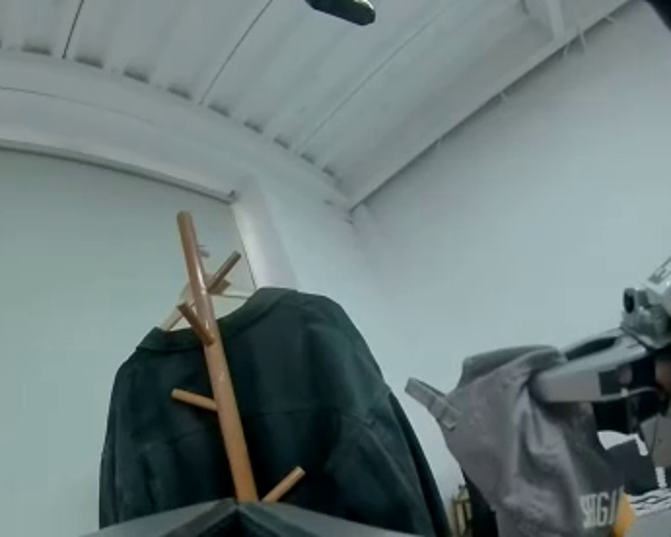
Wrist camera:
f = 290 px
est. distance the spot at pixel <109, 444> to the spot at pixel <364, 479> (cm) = 42
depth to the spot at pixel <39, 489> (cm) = 32
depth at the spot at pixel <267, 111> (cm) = 176
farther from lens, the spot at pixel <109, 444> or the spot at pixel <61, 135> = spot at pixel <61, 135>
